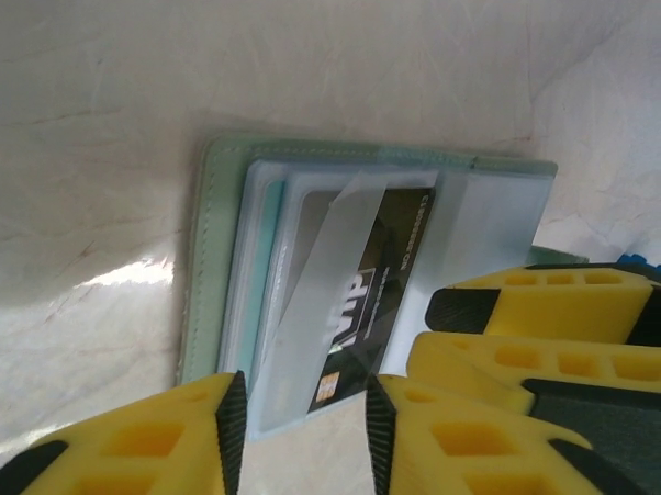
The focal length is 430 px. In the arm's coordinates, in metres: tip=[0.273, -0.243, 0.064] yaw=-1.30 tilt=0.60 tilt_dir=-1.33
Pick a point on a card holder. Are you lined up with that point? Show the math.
Card holder: at (205, 265)
Going straight down, the gripper lands at: (232, 311)
Offset right in the picture ≈ -0.004 m
Offset up in the picture ≈ 0.013 m
Picture right, in the arm's axes = (cos(yaw), sin(yaw)) = (cos(-1.30), sin(-1.30)) = (0.267, -0.964)
Picture up, in the arm's axes = (-sin(yaw), cos(yaw)) = (0.964, 0.267)
Move = offset right · picture right + offset up · picture up = -0.004 · (0.267, -0.964) + 0.013 · (0.964, 0.267) = (0.011, 0.007) m
New position = tip + move = (0.273, -0.243) + (0.011, 0.007) = (0.284, -0.236) m
Distance to move = √(0.011² + 0.007²) = 0.013 m
Lined up (within 0.02 m)? 0.013 < 0.02, so yes
